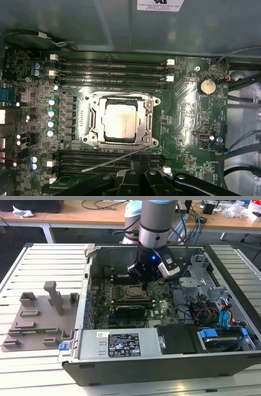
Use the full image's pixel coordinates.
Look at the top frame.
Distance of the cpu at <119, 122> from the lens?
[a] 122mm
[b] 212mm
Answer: [b] 212mm
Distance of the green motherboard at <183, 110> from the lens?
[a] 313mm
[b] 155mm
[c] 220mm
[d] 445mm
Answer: [c] 220mm
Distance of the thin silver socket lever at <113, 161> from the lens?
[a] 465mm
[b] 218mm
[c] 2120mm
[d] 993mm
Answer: [b] 218mm
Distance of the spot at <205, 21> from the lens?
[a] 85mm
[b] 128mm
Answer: [b] 128mm
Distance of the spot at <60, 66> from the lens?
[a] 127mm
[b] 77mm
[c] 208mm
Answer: [c] 208mm
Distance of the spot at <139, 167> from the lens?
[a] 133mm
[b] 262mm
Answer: [a] 133mm
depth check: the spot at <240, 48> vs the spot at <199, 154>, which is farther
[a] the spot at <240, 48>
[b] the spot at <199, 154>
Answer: [b] the spot at <199, 154>
